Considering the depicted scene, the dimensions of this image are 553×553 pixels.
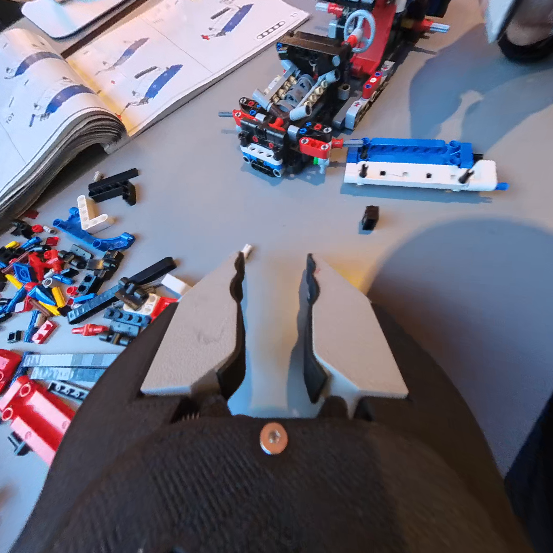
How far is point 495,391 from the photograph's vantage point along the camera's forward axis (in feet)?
0.42

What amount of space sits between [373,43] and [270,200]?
0.15m

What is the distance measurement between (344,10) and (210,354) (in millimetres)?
291

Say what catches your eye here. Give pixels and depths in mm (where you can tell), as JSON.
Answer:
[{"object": "open instruction booklet", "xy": [119, 75], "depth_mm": 267}, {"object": "small pale peg", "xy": [247, 248]}, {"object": "grey table", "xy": [209, 194], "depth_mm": 201}, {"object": "part-built car chassis", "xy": [299, 104], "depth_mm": 171}, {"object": "small black brick", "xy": [370, 217], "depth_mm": 157}]

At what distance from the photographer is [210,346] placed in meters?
0.07

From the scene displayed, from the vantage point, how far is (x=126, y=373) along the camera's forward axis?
6.7 centimetres

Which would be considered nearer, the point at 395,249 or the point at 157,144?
the point at 395,249

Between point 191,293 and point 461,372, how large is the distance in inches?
6.11

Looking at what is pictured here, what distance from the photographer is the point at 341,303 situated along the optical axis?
0.305 ft

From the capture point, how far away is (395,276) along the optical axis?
0.516 ft

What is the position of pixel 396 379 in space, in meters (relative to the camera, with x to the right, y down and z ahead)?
(0.034, 0.029, 0.066)

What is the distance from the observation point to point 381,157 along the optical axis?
0.18 m

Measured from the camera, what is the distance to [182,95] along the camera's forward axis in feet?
0.79

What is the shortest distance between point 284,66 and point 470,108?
159mm

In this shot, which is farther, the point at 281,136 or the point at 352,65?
the point at 352,65

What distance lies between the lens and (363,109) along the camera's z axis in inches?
7.85

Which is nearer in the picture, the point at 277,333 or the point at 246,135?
the point at 277,333

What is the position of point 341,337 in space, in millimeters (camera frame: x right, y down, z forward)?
(22, 21, 78)
